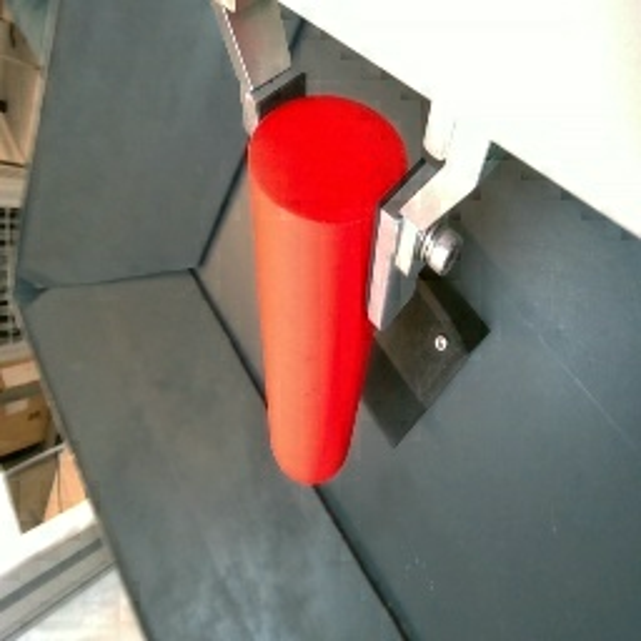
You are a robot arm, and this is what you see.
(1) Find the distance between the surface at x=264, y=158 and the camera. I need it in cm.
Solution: That's 12.0 centimetres.
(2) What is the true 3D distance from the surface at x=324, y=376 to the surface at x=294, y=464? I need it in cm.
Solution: Close to 6.6 centimetres.
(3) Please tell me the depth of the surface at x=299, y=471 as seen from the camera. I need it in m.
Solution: It's about 0.208 metres away.
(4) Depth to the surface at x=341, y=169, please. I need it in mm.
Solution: Estimated at 119 millimetres.
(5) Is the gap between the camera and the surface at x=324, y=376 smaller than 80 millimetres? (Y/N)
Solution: N
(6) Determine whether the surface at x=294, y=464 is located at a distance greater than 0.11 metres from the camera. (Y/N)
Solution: Y
